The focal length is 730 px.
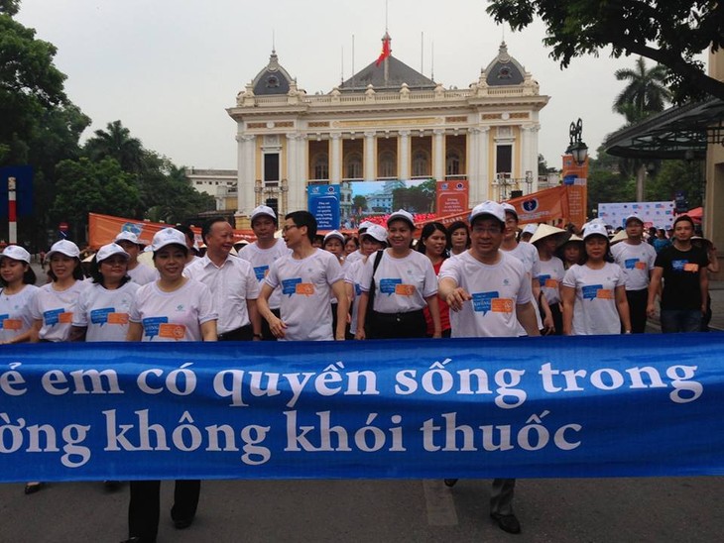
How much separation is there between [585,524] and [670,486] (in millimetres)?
1010

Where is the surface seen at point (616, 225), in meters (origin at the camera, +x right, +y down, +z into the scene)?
(7.82, -1.42, 22.45)

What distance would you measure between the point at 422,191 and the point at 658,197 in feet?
57.4

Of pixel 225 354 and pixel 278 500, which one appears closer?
pixel 225 354

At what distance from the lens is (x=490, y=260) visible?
163 inches

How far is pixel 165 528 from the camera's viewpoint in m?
4.00

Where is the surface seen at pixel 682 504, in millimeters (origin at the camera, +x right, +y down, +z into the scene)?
(1876, 1366, 4270)

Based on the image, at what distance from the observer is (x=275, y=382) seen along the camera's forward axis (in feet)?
11.1

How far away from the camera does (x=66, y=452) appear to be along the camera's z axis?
3.38m

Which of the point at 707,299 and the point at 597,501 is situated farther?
the point at 707,299

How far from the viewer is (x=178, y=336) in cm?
394

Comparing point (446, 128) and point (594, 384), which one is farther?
point (446, 128)

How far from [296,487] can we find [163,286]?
159 cm

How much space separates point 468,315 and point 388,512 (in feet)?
4.01

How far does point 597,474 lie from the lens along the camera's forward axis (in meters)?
3.30

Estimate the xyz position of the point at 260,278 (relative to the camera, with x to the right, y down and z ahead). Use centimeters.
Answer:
(-94, 7, 675)

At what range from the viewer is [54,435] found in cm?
338

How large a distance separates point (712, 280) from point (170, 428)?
63.9ft

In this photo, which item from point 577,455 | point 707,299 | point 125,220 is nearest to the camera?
point 577,455

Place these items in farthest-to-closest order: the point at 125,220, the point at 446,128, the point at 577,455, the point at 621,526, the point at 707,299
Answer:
the point at 446,128
the point at 125,220
the point at 707,299
the point at 621,526
the point at 577,455

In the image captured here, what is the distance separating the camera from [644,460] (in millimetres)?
3279

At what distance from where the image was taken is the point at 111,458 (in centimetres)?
338

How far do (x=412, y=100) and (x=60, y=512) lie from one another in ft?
228
